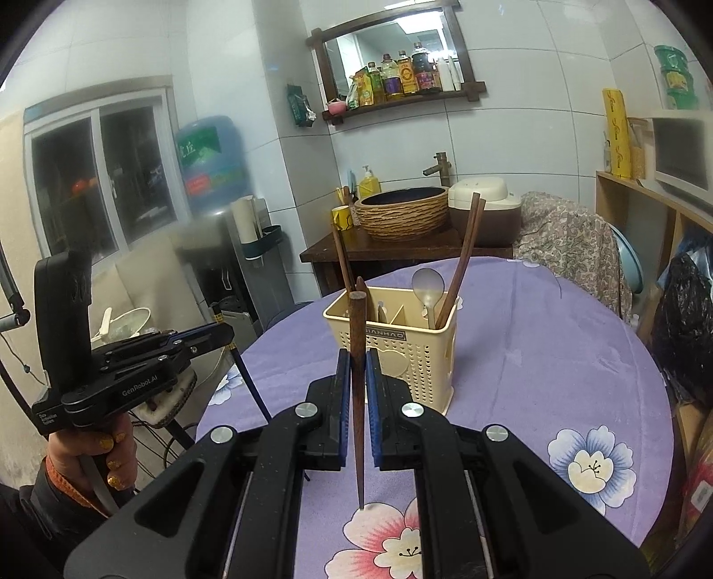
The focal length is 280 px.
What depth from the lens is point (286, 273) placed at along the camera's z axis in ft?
4.096

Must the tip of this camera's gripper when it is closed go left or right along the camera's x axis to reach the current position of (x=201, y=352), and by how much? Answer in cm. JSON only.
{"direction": "left", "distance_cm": 11.4}

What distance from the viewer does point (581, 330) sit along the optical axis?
1.156 feet

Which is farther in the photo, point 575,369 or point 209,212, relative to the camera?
point 209,212

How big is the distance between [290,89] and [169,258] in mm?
905

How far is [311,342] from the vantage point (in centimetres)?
52.0

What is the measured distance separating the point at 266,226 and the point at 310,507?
106.1 centimetres

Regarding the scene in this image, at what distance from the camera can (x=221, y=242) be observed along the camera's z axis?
3.012ft

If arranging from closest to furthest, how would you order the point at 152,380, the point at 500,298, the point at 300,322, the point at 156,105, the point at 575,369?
the point at 152,380, the point at 575,369, the point at 500,298, the point at 300,322, the point at 156,105

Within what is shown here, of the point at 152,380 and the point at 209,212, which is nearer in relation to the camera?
the point at 152,380

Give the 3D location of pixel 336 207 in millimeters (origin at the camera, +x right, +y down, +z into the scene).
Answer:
(-101, -392, 1311)

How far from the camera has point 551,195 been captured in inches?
33.36

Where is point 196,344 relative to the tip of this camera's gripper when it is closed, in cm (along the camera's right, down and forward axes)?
(-11.6, 0.4, 4.0)

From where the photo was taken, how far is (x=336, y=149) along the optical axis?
126.5 centimetres

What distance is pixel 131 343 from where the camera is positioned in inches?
6.51

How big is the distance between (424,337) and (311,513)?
0.777ft

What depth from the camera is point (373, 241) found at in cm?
101.4

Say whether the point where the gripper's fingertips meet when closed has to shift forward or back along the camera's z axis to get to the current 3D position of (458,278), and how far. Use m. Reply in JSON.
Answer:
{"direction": "forward", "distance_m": 0.142}

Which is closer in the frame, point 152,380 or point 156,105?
point 152,380

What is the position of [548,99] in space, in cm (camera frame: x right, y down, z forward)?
(81.1, -79.5, 73.4)

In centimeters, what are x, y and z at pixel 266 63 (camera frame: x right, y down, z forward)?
(-36.8, -90.7, 78.7)

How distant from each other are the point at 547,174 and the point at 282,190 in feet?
3.751

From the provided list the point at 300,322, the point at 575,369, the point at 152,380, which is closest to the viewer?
the point at 152,380

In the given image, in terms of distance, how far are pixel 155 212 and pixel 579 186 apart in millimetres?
1925

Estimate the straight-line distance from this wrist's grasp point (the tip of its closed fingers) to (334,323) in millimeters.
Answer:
179

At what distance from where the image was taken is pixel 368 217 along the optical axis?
0.935 m

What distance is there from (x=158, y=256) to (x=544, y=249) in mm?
1439
